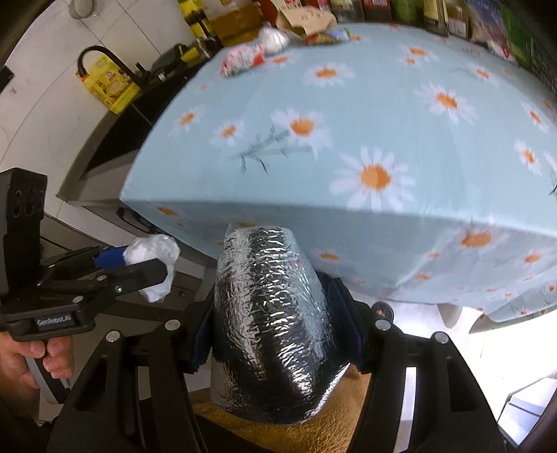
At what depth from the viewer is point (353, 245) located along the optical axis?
7.18 inches

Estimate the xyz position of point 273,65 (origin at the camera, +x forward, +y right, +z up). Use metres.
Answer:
(0.232, -0.004, 0.230)

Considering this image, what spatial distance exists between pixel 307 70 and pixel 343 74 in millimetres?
47

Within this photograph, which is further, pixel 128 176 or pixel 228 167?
pixel 128 176

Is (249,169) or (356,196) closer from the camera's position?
(356,196)

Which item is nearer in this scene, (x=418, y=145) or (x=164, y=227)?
(x=418, y=145)

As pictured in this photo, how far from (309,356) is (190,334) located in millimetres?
46

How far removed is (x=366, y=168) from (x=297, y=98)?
110mm

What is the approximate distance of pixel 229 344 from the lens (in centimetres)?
7.3

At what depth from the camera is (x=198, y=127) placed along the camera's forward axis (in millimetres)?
219

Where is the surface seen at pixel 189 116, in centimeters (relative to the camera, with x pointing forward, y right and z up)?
(24.1, -11.6, 15.4)

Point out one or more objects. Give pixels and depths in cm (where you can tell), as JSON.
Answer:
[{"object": "pink-and-white wrapper", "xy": [241, 60], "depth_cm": 22.5}, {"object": "brown paper bag", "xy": [303, 19]}, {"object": "small coloured wrapper", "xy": [329, 36]}, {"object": "clear plastic ball", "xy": [274, 40]}]

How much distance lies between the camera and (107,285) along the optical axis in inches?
3.82

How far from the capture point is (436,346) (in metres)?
0.055

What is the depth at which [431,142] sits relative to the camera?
4.60 inches

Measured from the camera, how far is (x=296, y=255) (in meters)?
0.101

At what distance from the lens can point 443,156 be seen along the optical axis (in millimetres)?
110

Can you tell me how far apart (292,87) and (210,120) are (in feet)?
0.330
